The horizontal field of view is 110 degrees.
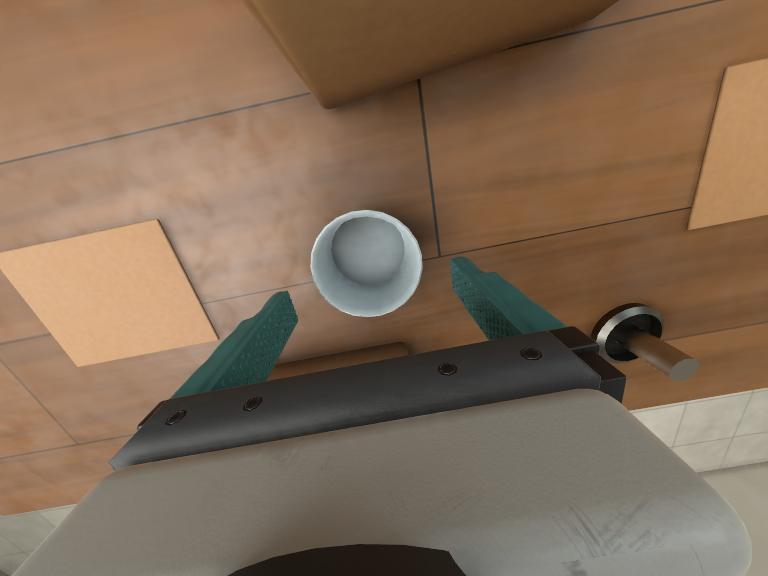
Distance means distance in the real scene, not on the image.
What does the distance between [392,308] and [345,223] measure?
0.083m

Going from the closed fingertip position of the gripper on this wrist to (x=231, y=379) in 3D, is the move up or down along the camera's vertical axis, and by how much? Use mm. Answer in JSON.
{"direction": "down", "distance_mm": 35}

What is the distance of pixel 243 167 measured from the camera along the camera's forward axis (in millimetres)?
210

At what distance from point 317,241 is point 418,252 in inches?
2.76

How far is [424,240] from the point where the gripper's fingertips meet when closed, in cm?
8.1

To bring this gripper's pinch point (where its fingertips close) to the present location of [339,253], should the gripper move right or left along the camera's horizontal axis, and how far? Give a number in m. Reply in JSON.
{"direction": "left", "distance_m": 0.031}

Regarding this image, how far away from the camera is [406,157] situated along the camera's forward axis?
21.1cm

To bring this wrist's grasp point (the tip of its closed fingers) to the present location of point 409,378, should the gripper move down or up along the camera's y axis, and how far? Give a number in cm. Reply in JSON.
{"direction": "down", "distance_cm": 2.1}

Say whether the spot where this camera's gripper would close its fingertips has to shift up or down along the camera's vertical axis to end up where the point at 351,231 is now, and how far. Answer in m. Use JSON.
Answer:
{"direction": "up", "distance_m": 0.050}

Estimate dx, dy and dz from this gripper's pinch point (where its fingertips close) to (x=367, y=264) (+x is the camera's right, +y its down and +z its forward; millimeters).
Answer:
(-6, -23, 55)

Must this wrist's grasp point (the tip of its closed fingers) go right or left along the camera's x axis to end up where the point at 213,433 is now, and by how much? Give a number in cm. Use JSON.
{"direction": "left", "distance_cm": 3.1}

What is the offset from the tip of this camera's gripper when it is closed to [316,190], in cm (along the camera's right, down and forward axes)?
(-4.6, -8.1, 3.3)

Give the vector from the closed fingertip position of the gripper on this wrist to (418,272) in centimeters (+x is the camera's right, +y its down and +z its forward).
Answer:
(3.3, -1.3, 0.9)

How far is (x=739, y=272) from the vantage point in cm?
26.0

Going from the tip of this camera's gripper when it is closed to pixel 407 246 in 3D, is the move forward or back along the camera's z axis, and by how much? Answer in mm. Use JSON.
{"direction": "forward", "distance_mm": 34}

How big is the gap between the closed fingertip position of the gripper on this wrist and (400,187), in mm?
93

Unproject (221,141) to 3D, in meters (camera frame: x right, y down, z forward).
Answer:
(-0.122, -0.110, 0.203)

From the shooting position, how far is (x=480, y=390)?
2.32 inches

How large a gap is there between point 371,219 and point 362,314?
80mm

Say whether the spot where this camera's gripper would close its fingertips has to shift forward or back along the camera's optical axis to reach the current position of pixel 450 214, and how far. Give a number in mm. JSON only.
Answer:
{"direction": "forward", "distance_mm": 44}
